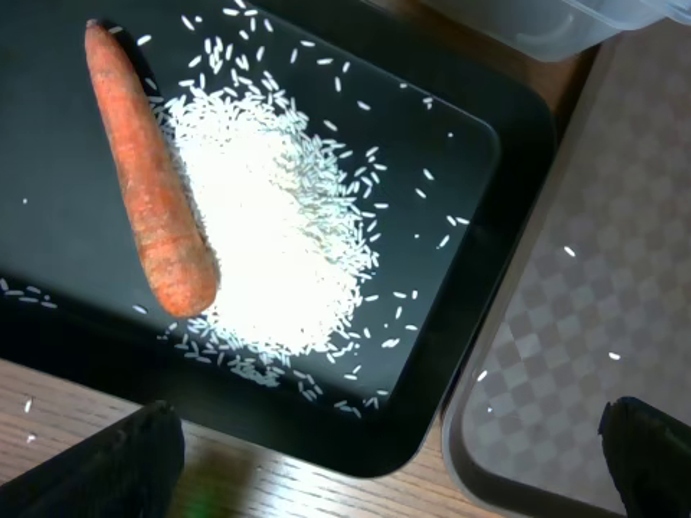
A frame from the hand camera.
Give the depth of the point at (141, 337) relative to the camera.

Approx. 23.5 centimetres.

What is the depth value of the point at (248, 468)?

Approx. 24.8 centimetres.

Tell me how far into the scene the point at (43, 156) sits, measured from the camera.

Approx. 22.2 centimetres.

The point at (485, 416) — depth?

Approx. 24.9 centimetres.

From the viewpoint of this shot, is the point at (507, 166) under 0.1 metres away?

No.

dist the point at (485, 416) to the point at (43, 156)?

Approx. 25.1 centimetres.

